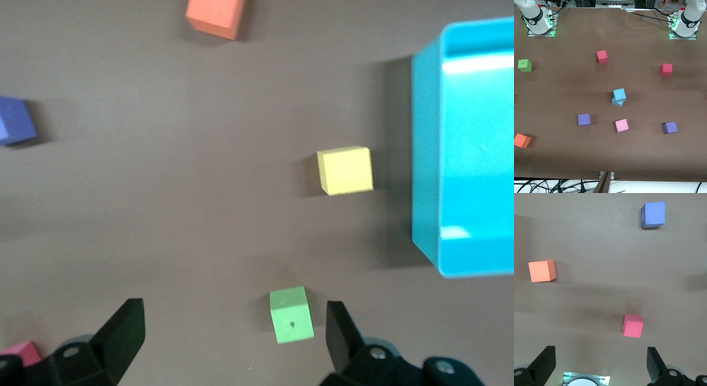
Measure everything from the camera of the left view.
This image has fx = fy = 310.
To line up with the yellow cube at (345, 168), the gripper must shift right.
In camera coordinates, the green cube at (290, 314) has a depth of 0.489 metres.
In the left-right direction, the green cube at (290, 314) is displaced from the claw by 0.064 metres to the right.
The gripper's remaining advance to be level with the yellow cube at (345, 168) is 0.281 metres.
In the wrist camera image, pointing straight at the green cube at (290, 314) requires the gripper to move down.
